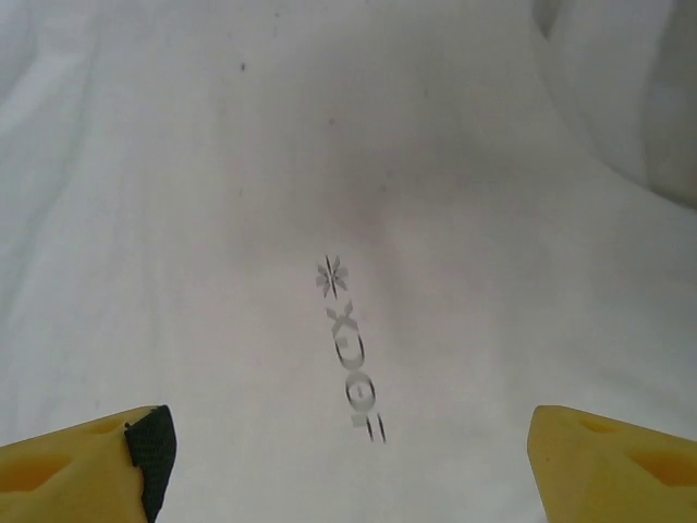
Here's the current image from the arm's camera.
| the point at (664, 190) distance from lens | 15.6 cm |
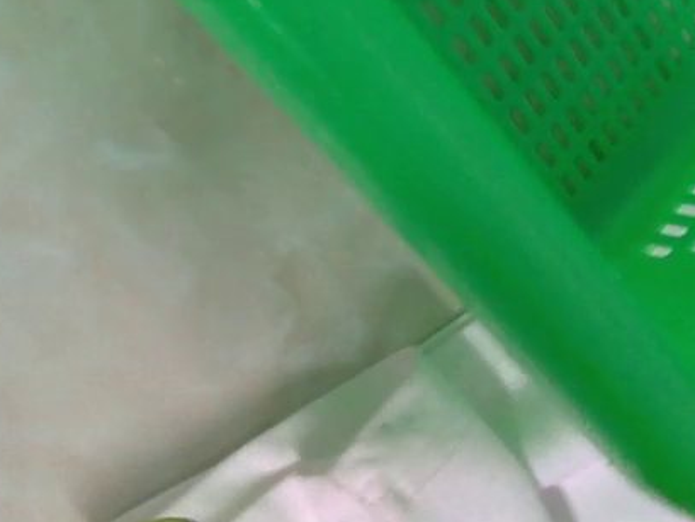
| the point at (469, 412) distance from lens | 17.6 cm |
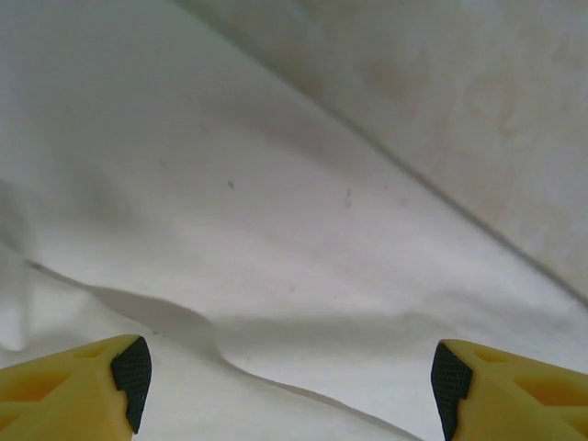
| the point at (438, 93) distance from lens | 15.7 cm |
